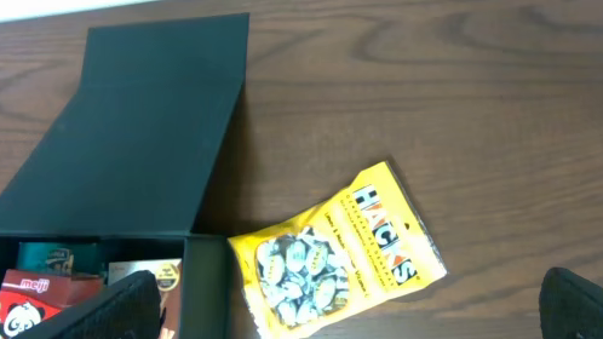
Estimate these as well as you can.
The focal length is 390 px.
Prompt: Estimate from the photo: is the Hello Panda packet near [349, 256] within 500 mm of the gripper's fingertips in a straight line?
A: No
B: Yes
Response: B

Prompt: In the camera view, which horizontal direction from the red packet near [36, 294] is the gripper in?
A: left
B: right
Response: B

Prompt: If the camera-carrying gripper advances 300 mm, do the fingertips travel past the point even with the red packet near [36, 294]?
A: No
B: Yes
Response: B

